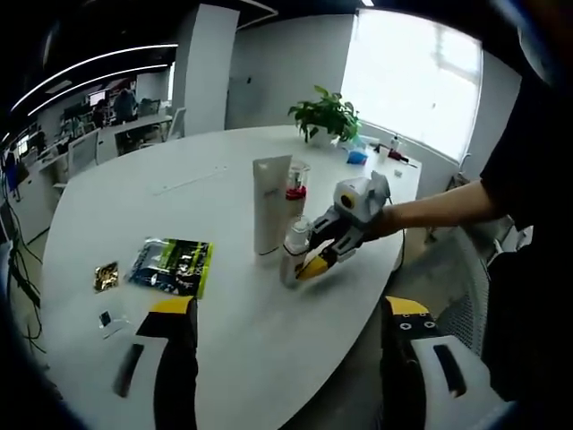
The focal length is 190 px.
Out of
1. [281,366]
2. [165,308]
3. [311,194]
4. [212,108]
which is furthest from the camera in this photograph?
[212,108]

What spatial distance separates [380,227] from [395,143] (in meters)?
1.331

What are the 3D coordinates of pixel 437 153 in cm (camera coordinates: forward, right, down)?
(165.1, 173.7, -72.4)

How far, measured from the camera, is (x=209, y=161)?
2.162 ft

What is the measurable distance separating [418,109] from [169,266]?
100.77 inches

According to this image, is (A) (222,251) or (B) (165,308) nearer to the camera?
(B) (165,308)

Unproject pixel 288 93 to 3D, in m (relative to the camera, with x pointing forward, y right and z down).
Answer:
(2.498, -0.022, -1.871)

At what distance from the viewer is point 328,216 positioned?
0.324m

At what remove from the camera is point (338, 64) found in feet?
6.166

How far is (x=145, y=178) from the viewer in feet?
1.650

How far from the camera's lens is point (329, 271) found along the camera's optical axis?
326 millimetres

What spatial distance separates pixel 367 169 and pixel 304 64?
2362 mm

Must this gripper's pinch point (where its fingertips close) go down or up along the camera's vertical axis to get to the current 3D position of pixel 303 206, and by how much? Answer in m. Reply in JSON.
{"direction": "up", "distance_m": 0.064}

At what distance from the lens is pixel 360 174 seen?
0.773m

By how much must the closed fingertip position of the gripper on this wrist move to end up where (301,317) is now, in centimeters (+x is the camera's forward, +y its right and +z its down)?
(12.3, 1.9, 9.9)

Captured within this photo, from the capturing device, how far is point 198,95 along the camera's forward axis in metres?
2.169

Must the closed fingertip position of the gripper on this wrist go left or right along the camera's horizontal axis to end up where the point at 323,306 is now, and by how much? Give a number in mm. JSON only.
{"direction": "right", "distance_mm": 54}

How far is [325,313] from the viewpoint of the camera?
0.838 ft

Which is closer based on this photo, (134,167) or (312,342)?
(312,342)

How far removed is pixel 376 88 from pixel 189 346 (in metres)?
2.640

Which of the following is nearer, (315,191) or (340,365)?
(340,365)

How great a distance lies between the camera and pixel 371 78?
176.6 centimetres

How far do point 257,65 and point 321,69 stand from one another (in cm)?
126.6

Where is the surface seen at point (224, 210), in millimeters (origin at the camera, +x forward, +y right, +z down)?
(429, -155, -12)

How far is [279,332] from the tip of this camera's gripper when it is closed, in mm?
149

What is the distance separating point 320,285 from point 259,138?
0.947 metres

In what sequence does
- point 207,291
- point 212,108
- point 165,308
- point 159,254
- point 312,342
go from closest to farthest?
point 165,308 → point 312,342 → point 207,291 → point 159,254 → point 212,108
